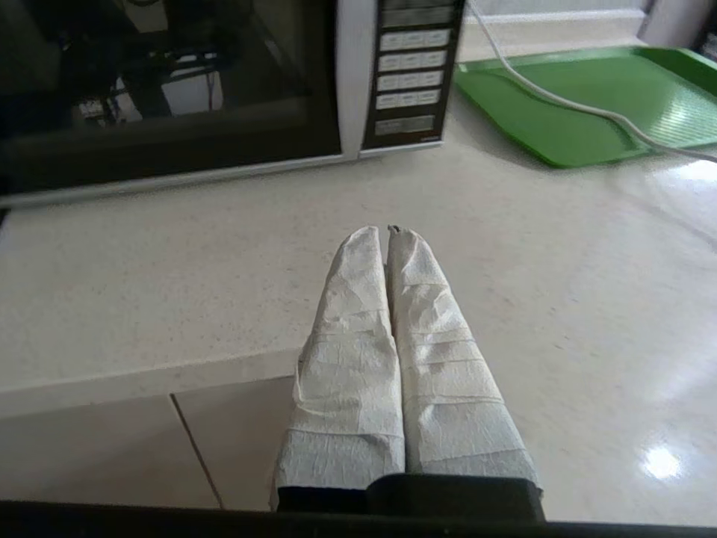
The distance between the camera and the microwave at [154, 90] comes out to 0.432 m.
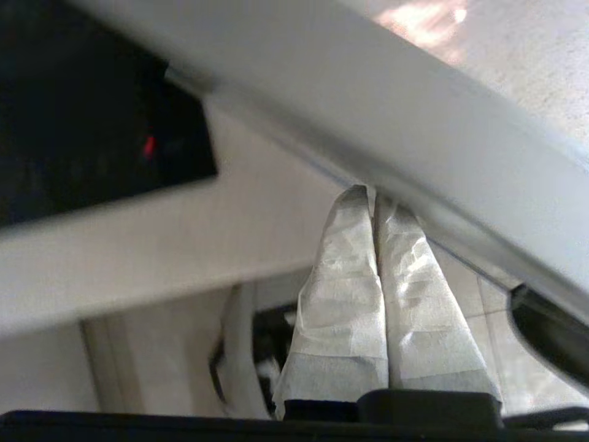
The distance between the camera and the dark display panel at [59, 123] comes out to 0.406 m.
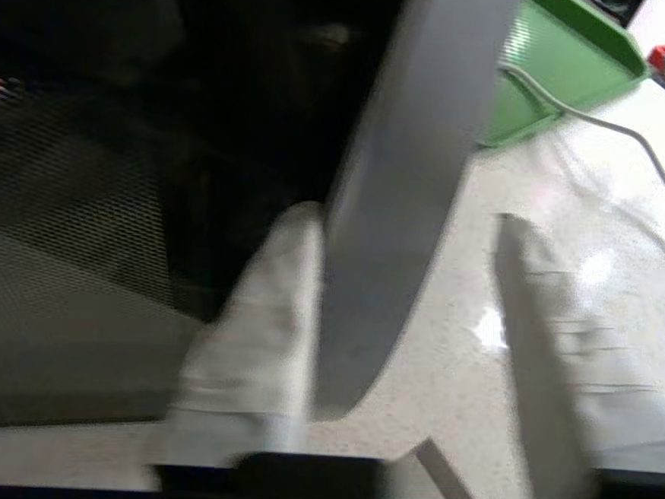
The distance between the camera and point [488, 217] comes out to 0.427 m.
